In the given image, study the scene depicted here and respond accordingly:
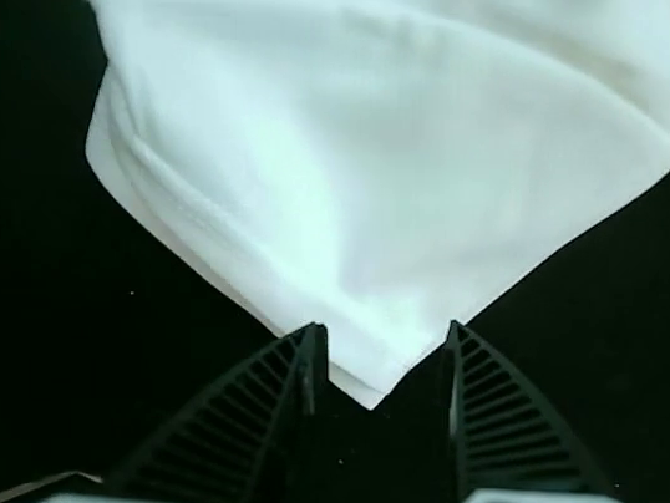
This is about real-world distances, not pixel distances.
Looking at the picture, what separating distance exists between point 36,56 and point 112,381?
9.5 cm

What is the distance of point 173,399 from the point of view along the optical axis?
0.180 meters

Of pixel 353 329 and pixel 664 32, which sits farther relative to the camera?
pixel 353 329

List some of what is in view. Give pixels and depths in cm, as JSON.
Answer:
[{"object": "white shirt", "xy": [375, 184], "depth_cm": 14.9}]

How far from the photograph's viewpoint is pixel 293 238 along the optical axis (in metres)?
0.154

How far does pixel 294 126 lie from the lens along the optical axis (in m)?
0.145

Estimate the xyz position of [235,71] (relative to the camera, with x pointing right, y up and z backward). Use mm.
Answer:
(-24, 44, -140)

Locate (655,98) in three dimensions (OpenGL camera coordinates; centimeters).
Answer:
(7.9, 3.8, -13.6)

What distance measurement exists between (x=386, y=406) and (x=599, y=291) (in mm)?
73

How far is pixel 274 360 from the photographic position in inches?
4.56

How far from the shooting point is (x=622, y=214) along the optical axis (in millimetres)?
148

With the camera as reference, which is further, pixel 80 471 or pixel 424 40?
pixel 80 471

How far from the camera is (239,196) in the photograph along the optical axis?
0.149 m

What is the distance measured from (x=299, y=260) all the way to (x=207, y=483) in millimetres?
79

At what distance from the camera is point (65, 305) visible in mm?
168

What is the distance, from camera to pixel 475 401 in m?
0.101

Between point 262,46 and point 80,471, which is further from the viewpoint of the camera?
point 80,471

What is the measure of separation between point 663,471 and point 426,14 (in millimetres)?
164
